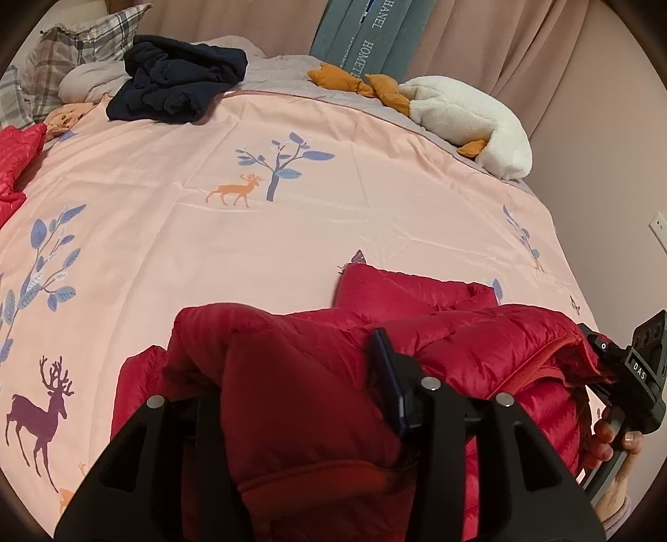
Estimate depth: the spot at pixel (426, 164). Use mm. 514
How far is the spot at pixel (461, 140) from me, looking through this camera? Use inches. 24.1
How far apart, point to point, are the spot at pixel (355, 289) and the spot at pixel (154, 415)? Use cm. 18.2
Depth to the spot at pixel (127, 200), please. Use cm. 23.0
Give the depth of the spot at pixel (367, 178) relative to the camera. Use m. 0.417
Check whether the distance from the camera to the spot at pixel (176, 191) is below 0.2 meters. no
